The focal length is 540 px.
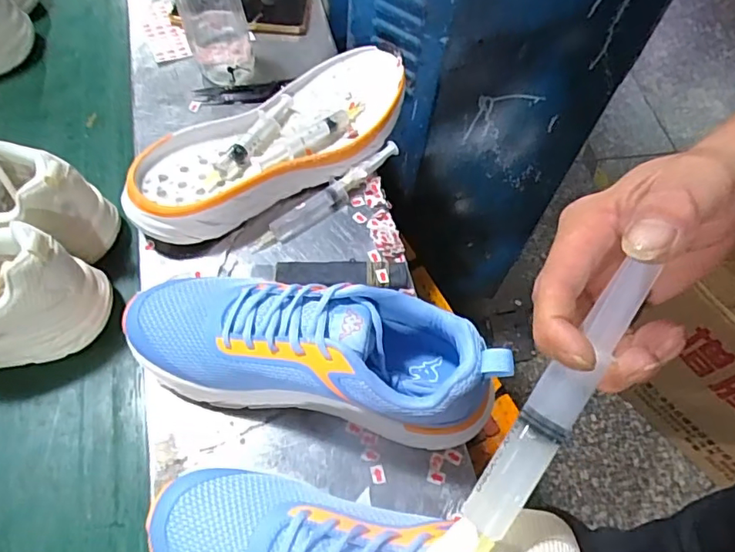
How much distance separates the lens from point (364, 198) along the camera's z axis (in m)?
0.548

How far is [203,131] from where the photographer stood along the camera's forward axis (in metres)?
0.523

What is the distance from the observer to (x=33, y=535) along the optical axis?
402 millimetres

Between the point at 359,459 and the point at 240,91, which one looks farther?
the point at 240,91

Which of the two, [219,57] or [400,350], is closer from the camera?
[400,350]

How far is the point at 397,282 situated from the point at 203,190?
0.648 ft

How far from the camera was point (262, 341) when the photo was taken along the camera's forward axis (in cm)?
36.7

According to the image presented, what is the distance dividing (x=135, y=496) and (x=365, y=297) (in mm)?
245

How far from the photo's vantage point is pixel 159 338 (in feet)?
1.310

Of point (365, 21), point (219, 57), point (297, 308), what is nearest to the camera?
point (297, 308)

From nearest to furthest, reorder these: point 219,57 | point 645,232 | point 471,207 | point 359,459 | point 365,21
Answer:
1. point 645,232
2. point 359,459
3. point 219,57
4. point 365,21
5. point 471,207

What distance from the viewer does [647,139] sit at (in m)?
1.622

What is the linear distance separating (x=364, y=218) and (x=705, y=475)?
1.025 metres

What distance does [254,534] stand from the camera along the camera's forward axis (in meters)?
0.325

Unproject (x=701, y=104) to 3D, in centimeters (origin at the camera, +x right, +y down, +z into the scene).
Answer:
(105.1, -54.0, 170.6)

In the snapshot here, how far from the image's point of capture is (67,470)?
0.430 m

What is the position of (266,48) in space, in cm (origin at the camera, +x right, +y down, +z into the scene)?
(-12.4, -28.2, 67.0)

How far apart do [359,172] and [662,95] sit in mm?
1614

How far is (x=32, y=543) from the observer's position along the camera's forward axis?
40.0cm

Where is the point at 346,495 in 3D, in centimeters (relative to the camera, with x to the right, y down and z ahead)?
(-1.6, 16.5, 40.7)

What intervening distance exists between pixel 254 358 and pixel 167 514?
10.9 cm

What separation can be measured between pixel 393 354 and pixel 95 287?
0.858ft
